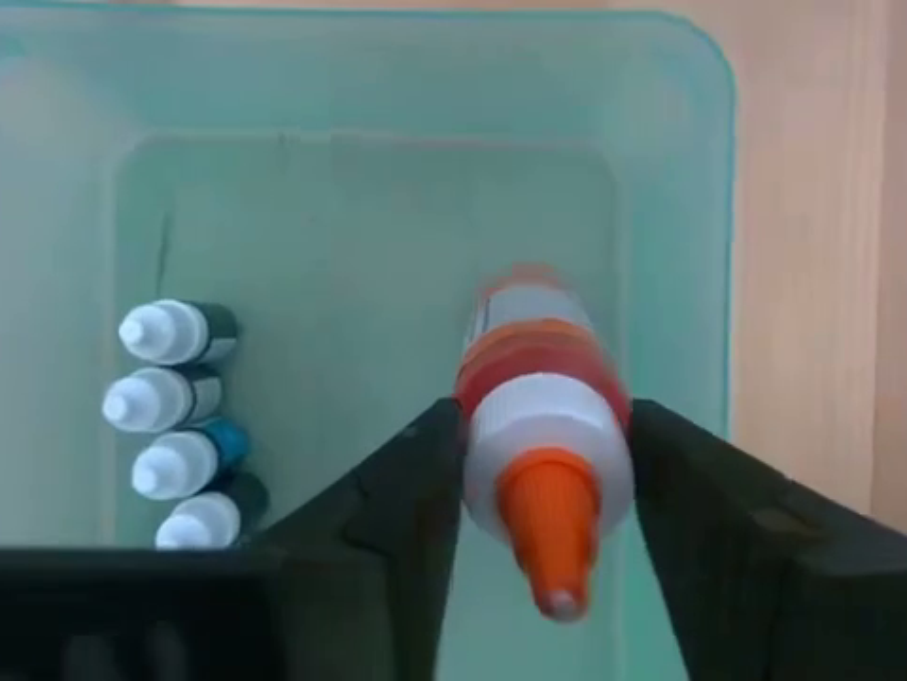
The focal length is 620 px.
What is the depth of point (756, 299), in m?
0.208
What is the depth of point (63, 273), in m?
0.197
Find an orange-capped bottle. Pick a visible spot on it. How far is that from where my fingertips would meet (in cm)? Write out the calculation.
Where the fingertips would meet: pixel (538, 446), depth ~ 10.9 cm
Orange-capped bottle: pixel (543, 398), depth ~ 10.0 cm
Ahead = object depth - fingertip depth = 10.0 - 10.9 = -0.9 cm
Right of the fingertips ~ 0.0 cm
Down from the fingertips ~ -0.9 cm
Total distance = sqrt(ahead**2 + right**2 + down**2) = sqrt((-0.9)**2 + 0.0**2 + (-0.9)**2) = 1.3 cm
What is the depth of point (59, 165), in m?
0.197
